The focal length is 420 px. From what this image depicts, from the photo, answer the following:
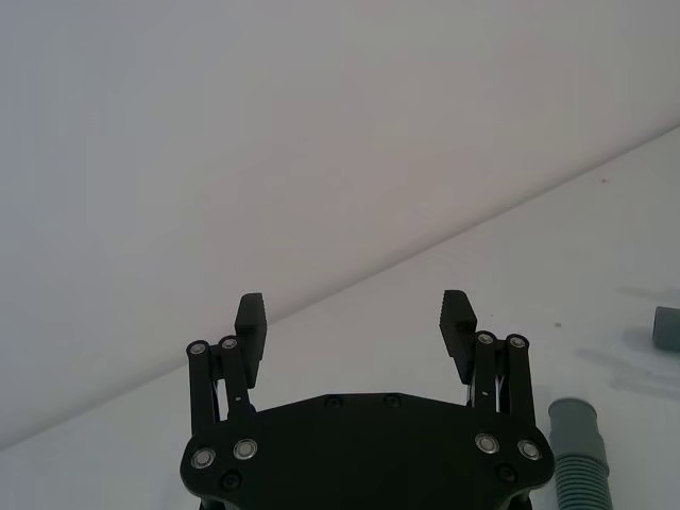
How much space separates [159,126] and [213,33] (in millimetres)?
73

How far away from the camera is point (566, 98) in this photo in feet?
1.588

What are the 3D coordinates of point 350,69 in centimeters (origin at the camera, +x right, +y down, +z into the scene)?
(0.9, -15.4, 34.2)

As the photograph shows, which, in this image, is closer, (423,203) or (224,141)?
(224,141)

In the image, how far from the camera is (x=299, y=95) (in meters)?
0.328

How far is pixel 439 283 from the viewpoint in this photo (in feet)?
1.185

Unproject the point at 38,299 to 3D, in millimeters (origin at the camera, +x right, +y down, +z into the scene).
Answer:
(-211, 30, 291)

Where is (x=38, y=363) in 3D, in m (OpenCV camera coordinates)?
(-0.225, 0.080, 0.310)

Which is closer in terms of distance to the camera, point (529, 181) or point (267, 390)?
point (267, 390)

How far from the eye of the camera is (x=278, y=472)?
0.285 feet

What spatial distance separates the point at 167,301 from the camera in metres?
0.337

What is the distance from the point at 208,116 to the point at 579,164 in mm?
472

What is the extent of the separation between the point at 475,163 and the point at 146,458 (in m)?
0.407

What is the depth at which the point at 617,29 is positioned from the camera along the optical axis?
47.4 cm

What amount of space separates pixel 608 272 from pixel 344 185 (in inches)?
9.37

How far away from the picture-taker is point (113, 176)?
284mm

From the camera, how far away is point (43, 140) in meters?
0.256

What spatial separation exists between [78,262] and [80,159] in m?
0.073

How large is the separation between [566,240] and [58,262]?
0.427m

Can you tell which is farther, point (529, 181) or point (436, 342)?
point (529, 181)

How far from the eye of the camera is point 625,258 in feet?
1.192
